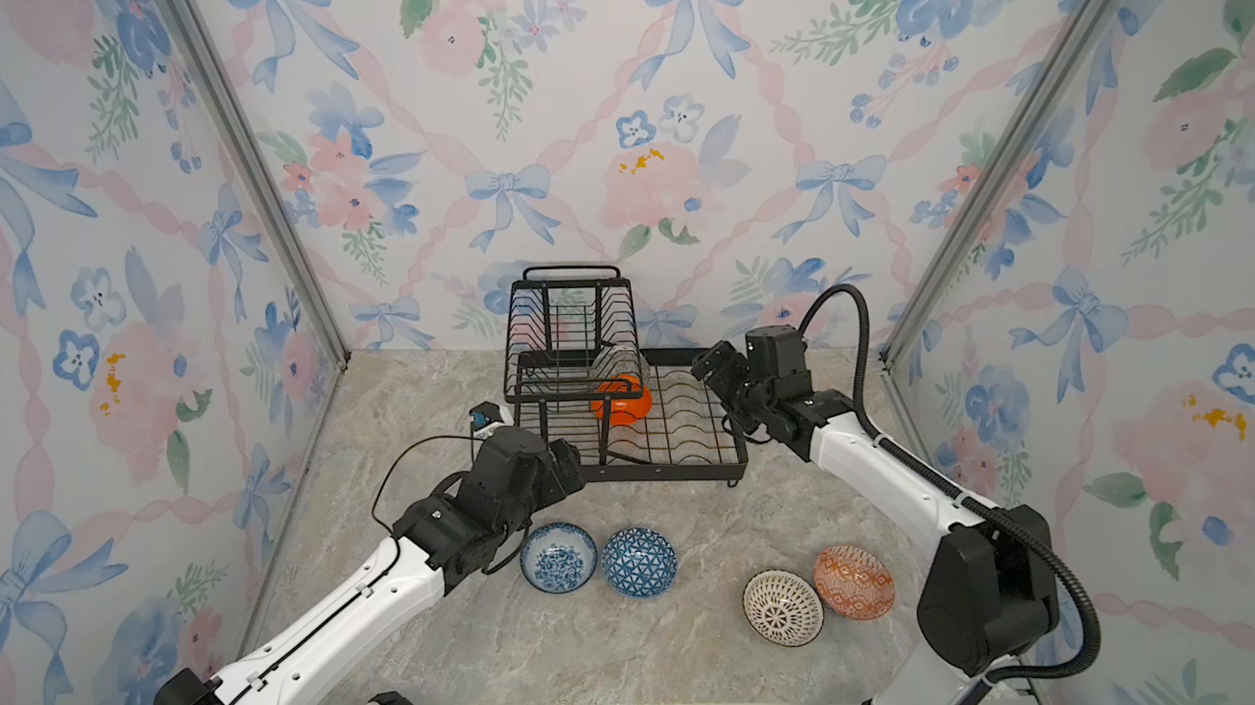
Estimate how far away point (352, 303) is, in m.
1.165
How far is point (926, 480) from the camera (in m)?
0.531
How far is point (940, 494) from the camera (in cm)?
51.7
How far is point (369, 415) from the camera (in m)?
1.129
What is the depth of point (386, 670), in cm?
83.3
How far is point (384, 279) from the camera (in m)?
1.123
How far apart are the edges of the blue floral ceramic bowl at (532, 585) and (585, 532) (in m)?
0.117
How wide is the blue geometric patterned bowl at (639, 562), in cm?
11.4
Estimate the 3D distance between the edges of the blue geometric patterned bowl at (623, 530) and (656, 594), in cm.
10.9
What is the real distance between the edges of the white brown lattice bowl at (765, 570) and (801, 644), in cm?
11.3
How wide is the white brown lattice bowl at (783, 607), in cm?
11.1
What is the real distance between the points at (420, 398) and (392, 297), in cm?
20.9
